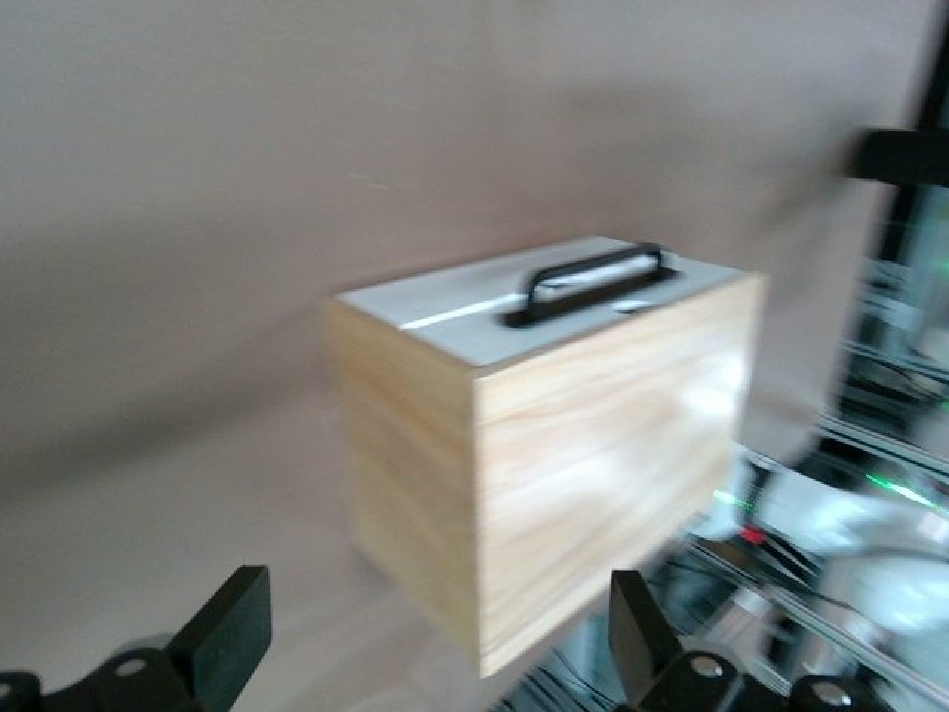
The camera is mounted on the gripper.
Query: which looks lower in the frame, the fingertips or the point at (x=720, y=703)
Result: The point at (x=720, y=703).
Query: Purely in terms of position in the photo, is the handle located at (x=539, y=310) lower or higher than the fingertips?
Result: Higher.
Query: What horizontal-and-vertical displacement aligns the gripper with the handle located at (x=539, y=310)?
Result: Right by 5.2 cm; up by 7.7 cm.
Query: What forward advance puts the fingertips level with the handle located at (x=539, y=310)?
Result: 25.4 cm.
